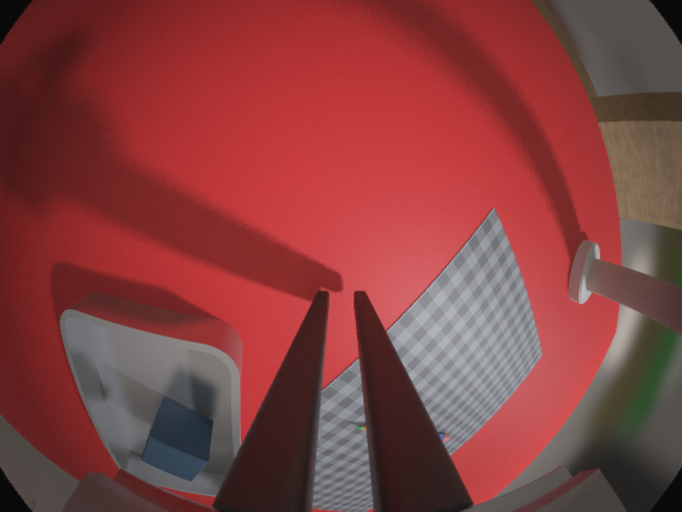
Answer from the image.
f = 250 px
(1) Estimate the distance from the camera to the tray near (152, 377). In m, please. Answer in JSON.
Solution: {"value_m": 0.112}
(2) Estimate the distance from the camera to the block near (178, 441). In m, please. Answer in JSON.
Solution: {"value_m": 0.094}
(3) Estimate the distance from the camera to pixel (483, 377). In m, please. Answer in JSON.
Solution: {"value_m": 0.204}
(4) Estimate the distance from the camera to pixel (441, 419). In m, please. Answer in JSON.
Solution: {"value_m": 0.201}
